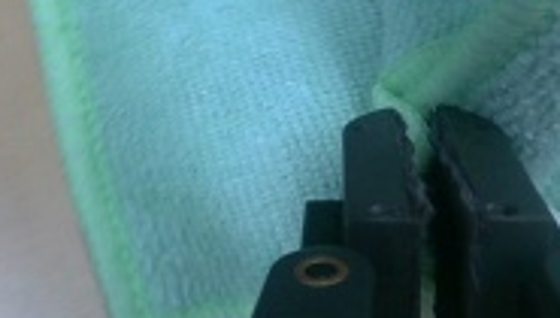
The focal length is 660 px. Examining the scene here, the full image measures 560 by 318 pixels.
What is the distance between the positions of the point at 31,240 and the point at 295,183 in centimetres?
6.9

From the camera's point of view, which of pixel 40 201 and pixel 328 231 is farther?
pixel 40 201

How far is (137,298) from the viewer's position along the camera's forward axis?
0.098 metres

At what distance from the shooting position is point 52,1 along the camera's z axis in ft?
0.421

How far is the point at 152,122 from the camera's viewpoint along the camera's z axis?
107 millimetres

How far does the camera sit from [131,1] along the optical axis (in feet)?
0.403

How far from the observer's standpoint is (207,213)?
0.099 meters

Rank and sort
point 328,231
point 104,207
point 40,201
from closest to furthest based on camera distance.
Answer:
point 328,231 → point 104,207 → point 40,201

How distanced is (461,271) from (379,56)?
46mm

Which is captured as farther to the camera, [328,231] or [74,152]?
[74,152]

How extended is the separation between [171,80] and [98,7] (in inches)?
0.97

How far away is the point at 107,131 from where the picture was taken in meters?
0.109

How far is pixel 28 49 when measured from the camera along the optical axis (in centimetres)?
16.0

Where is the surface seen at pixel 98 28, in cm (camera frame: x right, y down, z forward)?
(-3.2, -2.3, 12.1)

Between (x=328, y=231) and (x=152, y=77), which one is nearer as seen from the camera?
(x=328, y=231)

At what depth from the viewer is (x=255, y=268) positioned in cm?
9.5

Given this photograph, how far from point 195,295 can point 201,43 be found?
43 millimetres

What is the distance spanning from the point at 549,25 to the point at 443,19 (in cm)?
1.9

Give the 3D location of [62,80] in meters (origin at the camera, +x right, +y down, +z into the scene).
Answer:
(-0.037, -0.014, 0.119)

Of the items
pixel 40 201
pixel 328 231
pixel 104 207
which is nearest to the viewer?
pixel 328 231

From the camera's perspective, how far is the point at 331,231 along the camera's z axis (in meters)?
0.083

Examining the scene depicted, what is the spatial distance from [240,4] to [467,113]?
48mm

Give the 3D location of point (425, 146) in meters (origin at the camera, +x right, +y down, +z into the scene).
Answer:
(0.022, -0.002, 0.096)
